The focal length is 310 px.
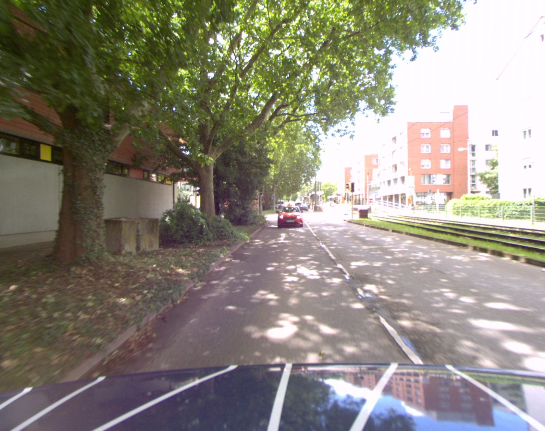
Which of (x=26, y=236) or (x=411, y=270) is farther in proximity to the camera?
(x=26, y=236)

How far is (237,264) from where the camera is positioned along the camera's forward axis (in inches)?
356

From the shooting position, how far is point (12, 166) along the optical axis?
1109cm

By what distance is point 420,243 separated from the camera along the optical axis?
1152 centimetres

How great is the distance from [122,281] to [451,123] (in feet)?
202

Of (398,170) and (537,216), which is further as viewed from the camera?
(398,170)

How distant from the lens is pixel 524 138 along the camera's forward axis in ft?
90.9

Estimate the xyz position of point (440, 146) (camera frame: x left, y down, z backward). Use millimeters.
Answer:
(-30128, -12255, -53706)

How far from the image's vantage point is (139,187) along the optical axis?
1990 centimetres

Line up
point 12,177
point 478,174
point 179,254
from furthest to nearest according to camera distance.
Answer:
point 478,174
point 12,177
point 179,254

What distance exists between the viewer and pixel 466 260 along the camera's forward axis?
825cm

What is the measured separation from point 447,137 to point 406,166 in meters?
8.58

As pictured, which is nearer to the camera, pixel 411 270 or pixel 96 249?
pixel 96 249

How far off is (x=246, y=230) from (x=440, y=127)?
50679mm

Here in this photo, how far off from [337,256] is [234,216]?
455 inches

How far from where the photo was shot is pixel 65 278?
543 cm

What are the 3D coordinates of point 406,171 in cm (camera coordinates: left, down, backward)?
(-2463, -806, -5523)

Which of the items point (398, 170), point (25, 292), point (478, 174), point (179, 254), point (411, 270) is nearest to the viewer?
point (25, 292)

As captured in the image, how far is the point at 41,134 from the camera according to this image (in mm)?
11549

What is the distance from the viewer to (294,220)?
20.9 meters

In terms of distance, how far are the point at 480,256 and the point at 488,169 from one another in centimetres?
5740

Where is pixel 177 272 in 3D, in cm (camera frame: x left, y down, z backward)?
(202, 122, -692)

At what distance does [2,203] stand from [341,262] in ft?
36.5
